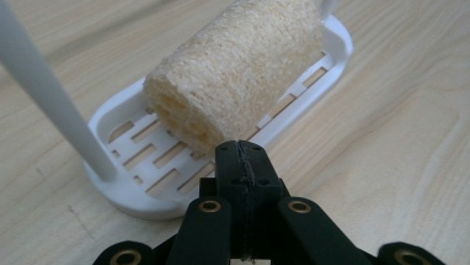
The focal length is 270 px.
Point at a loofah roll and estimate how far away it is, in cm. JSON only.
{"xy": [242, 67], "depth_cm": 10.5}
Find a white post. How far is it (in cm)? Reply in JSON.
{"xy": [39, 91], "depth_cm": 6.0}
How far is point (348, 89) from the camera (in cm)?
16.1
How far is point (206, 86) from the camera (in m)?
0.10
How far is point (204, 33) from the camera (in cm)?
10.8
